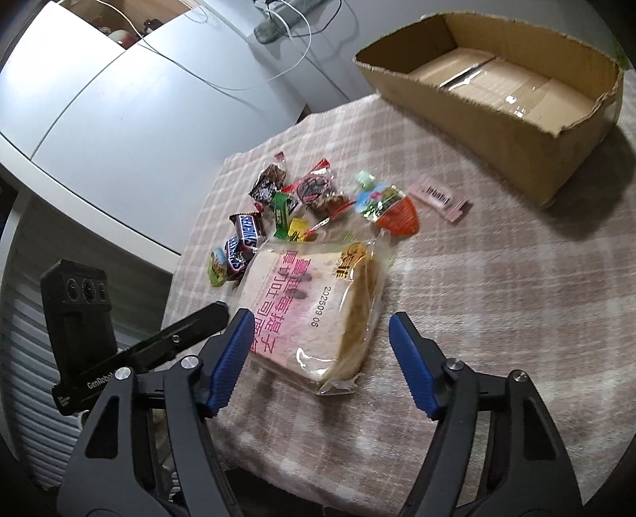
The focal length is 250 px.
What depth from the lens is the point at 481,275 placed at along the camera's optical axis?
0.117m

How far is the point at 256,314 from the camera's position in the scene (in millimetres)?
161

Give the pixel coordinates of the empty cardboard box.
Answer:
(516, 92)

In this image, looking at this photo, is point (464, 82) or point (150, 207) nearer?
point (464, 82)

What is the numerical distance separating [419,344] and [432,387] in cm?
2.2

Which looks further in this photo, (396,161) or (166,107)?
(166,107)

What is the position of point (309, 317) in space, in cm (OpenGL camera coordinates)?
(-0.6, -3.8, -13.7)

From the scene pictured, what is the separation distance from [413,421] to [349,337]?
0.063 meters

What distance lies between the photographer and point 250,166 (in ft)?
1.257

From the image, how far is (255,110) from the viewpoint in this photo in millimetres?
561

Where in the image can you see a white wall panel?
(119, 99)

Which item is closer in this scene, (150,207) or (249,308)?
(249,308)

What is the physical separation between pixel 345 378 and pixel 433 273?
8.1 cm

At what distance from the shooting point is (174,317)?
0.324 m

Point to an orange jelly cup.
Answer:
(397, 214)

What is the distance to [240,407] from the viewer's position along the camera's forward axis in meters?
0.174

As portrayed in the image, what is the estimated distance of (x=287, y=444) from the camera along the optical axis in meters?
0.135

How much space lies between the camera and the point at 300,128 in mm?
328

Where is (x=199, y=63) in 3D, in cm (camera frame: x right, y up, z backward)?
(-29.3, 45.7, -41.2)

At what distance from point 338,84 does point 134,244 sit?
0.686 m
